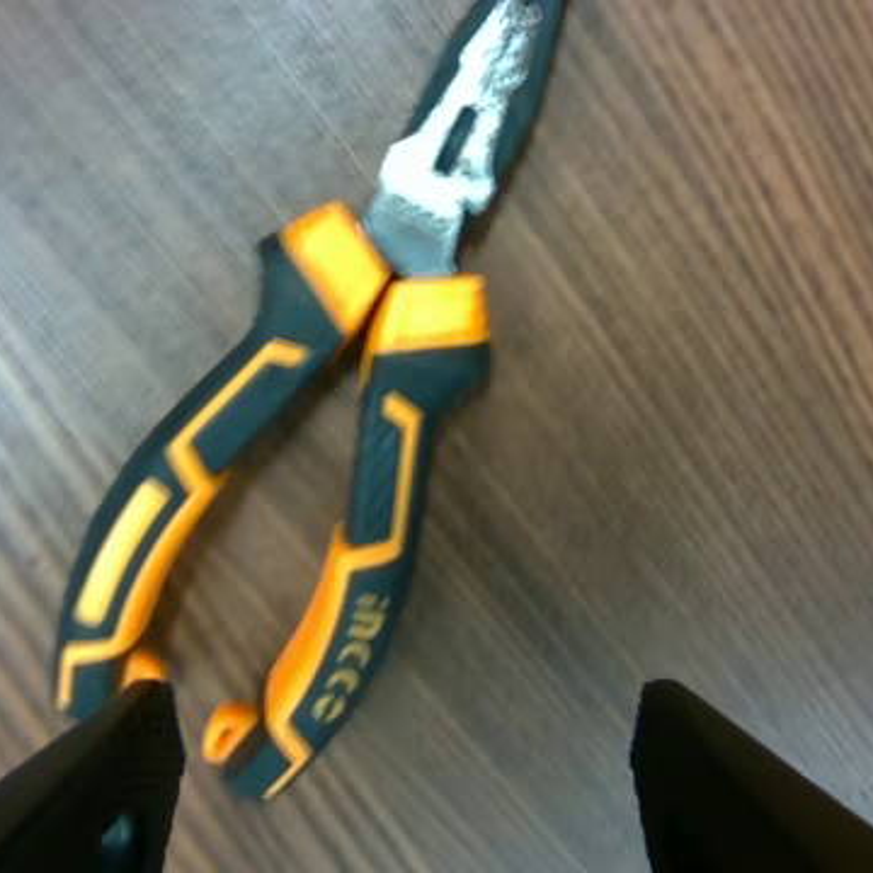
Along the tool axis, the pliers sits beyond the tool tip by 53 mm.
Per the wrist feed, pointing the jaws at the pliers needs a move up.
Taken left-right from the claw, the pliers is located 8 mm left.
